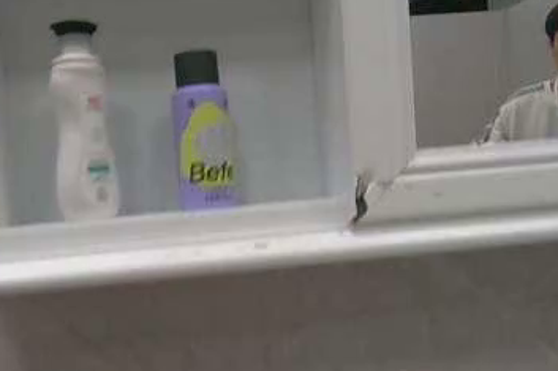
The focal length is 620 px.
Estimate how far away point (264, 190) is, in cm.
55.4
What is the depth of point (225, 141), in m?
0.478
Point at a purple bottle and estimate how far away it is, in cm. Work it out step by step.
Location: (204, 128)
Edge pixels: (197, 52), (210, 207)
Span in the image = sqrt((210 - 197)^2 + (207 - 52)^2) = 156 px
True span: about 11.8 cm
Depth = focal length * true span / span in the image = 620 * 11.8 / 156 = 46.9 cm
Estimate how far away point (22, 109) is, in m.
0.531
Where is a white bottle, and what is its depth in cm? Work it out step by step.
Location: (84, 171)
Edge pixels: (75, 21), (90, 218)
Span in the image = sqrt((90 - 75)^2 + (218 - 21)^2) = 198 px
True span: about 14.5 cm
Depth = focal length * true span / span in the image = 620 * 14.5 / 198 = 45.4 cm
